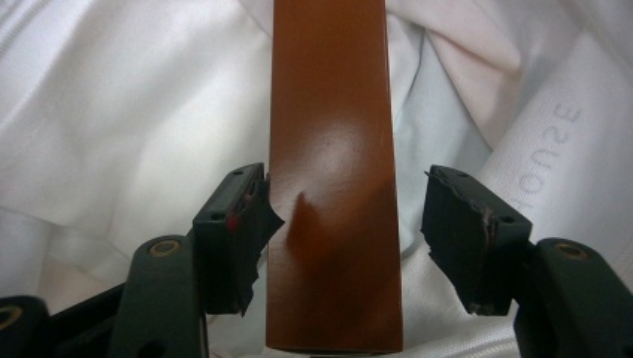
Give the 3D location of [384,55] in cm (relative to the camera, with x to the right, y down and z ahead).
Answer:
(2.7, -5.0, 13.1)

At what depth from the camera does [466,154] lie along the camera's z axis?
0.181 metres

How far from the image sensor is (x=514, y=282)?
7.4 centimetres

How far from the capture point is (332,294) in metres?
0.115

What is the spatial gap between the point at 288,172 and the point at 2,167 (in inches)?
4.51

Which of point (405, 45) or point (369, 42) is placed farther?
point (405, 45)

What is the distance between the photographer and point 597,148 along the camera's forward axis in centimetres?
13.3

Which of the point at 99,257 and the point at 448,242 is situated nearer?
the point at 448,242

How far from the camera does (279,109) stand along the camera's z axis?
0.133 m

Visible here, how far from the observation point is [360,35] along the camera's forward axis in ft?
0.440

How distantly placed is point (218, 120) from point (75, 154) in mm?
71

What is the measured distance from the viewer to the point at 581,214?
133 millimetres

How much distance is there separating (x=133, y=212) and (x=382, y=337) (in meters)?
0.148

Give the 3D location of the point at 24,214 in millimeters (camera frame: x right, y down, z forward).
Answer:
(-127, 15, 140)

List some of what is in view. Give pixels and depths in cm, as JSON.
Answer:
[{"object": "brown box", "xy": [333, 172], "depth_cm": 12.5}]

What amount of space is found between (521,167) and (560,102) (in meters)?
0.033

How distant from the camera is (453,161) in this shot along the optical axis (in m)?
0.182

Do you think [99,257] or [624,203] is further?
[99,257]
